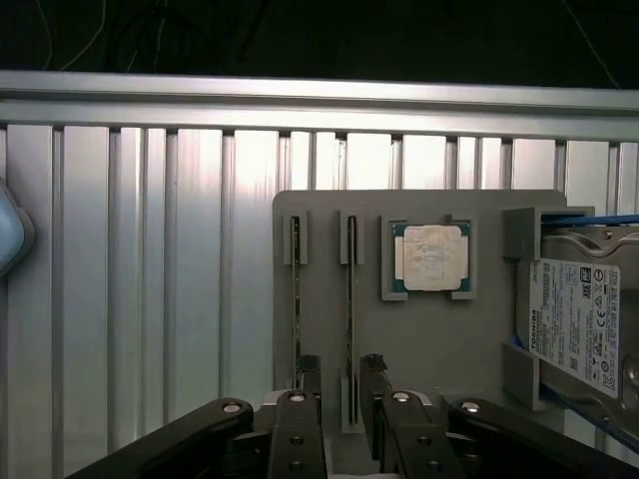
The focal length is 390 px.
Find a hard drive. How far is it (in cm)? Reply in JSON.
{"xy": [577, 294], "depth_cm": 20.6}
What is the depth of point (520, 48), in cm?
112.2
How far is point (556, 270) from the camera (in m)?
0.224
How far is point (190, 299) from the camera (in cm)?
27.7
